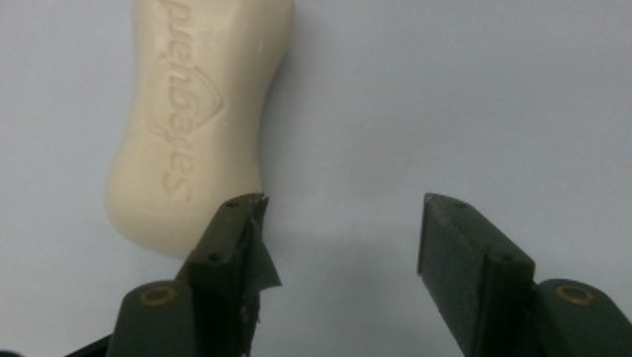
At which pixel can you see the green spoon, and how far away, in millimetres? There isn't a green spoon in this view.
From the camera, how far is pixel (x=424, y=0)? Approx. 138 millimeters
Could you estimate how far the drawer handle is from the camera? I can't see the drawer handle here.
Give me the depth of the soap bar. Approx. 122 millimeters
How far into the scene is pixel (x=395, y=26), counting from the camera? Approx. 140 millimeters
